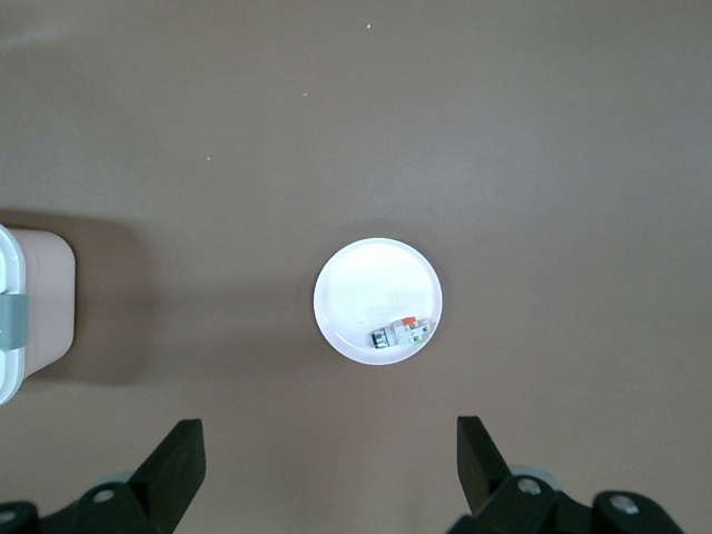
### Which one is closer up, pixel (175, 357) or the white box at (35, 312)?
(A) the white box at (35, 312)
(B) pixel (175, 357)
(A) the white box at (35, 312)

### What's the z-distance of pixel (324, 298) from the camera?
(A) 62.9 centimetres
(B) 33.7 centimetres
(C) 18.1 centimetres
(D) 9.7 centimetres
(A) 62.9 centimetres

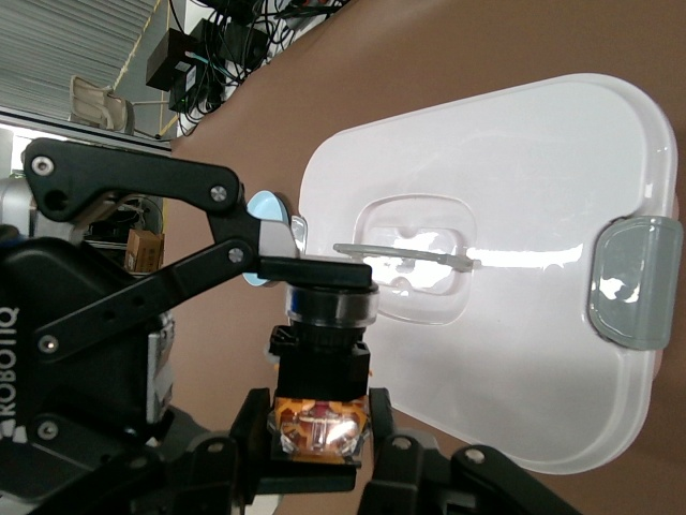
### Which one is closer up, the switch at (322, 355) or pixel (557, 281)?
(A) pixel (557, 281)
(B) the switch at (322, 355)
(B) the switch at (322, 355)

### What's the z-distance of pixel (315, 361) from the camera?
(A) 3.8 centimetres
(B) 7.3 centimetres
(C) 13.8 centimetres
(C) 13.8 centimetres

